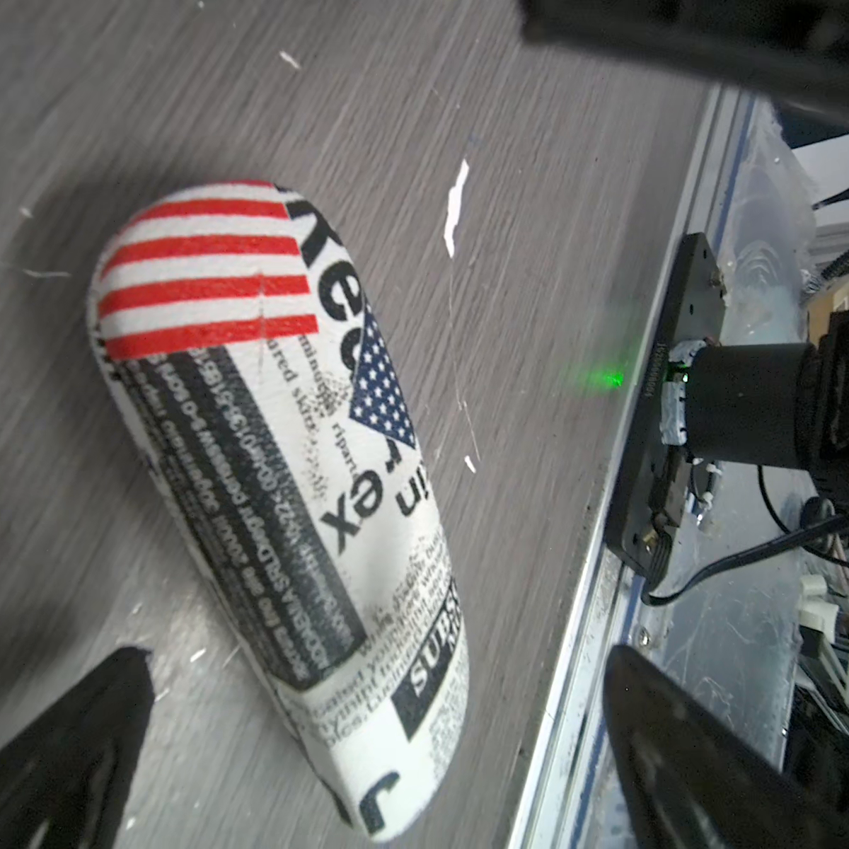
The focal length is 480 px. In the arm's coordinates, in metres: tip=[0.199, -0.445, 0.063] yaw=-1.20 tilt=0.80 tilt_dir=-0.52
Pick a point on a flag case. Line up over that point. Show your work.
Flag case: at (276, 457)
Going straight down, the gripper lands at: (346, 664)
Gap right in the picture: about -0.016 m
Gap up in the picture: about 0.042 m
Picture right, in the arm's axes = (cos(yaw), sin(yaw)) = (cos(-1.20), sin(-1.20)) = (0.362, -0.932)
Picture up, in the arm's axes = (-sin(yaw), cos(yaw)) = (0.932, 0.362)
Move = gap right * picture right + gap up * picture up = -0.016 * (0.362, -0.932) + 0.042 * (0.932, 0.362) = (0.033, 0.030) m
New position = tip + move = (0.199, -0.445) + (0.033, 0.030) = (0.232, -0.415) m
Length of the move = sqrt(0.033^2 + 0.030^2) = 0.045 m
Lined up already (within 0.02 m)? 0.045 >= 0.02, so no
